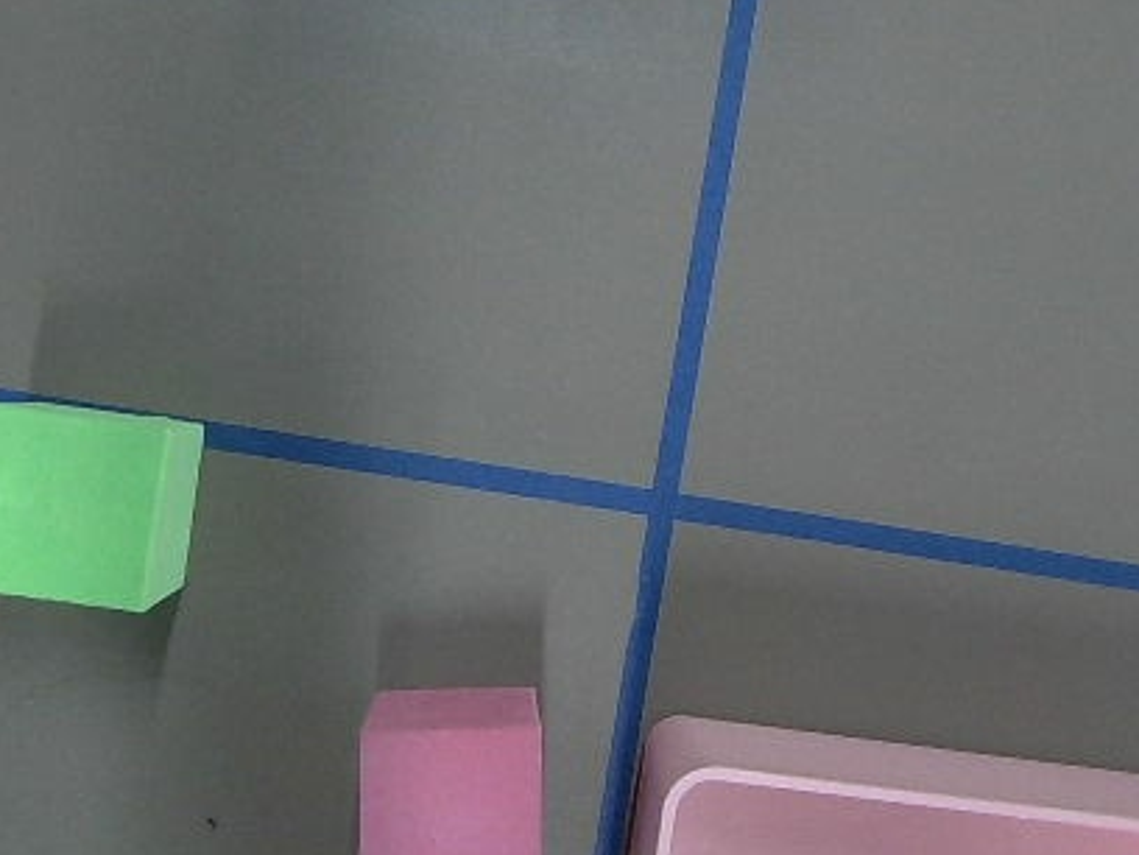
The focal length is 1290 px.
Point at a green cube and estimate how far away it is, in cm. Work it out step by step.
Location: (82, 495)
Endpoints: (67, 602), (92, 411)
Span in pixels = √((92 - 67)² + (602 - 411)²) = 193 px
Real span ≈ 6.2 cm
Distance = focal length × real span / span in pixels = 1290 × 6.2 / 193 = 41.4 cm
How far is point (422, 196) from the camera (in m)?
0.485
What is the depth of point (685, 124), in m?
0.493
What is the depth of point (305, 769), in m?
0.479
